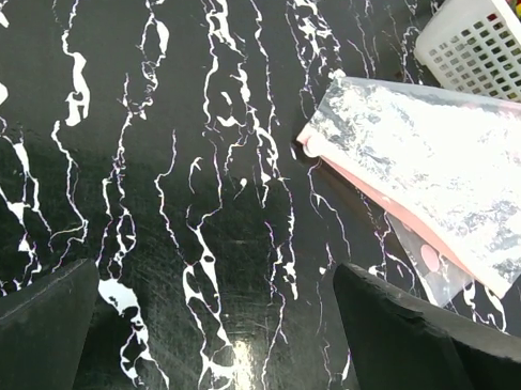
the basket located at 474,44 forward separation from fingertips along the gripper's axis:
32.4 cm
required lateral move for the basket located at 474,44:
right
